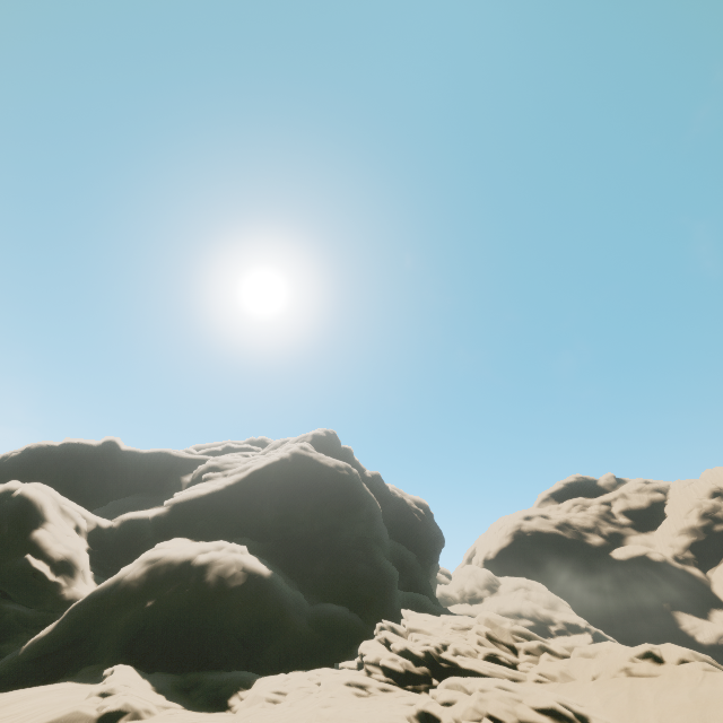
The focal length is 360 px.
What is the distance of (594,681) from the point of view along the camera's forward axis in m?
12.6

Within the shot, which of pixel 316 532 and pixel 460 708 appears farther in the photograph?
pixel 316 532

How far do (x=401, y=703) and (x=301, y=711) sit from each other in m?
3.56

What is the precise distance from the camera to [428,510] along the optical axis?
67875mm

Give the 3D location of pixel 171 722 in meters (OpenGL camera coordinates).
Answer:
(-6.79, -12.88, -12.90)

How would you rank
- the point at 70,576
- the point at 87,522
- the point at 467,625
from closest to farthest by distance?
the point at 467,625, the point at 70,576, the point at 87,522

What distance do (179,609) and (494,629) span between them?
16.4 m

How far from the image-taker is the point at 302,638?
941 inches

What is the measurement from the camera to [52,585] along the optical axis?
67.7ft

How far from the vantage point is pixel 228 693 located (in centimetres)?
1606

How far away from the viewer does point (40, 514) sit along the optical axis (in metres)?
22.5

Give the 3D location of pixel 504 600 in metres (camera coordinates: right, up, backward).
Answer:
(29.52, -49.36, -74.69)

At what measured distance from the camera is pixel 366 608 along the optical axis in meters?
30.0

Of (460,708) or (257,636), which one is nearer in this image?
(460,708)

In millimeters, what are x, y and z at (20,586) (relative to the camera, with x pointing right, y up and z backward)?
(-18711, -12381, -19859)

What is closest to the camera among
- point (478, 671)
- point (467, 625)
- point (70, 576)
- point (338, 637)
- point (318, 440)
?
point (478, 671)

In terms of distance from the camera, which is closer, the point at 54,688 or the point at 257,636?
the point at 54,688

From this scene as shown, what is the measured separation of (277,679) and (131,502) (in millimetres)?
29495

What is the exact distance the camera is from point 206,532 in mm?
30547

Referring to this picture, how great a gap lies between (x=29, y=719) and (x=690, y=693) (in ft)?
66.6

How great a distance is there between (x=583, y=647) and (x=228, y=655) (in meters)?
17.5

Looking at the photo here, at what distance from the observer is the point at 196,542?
89.0 feet

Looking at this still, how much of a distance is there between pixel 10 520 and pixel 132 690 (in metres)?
14.8
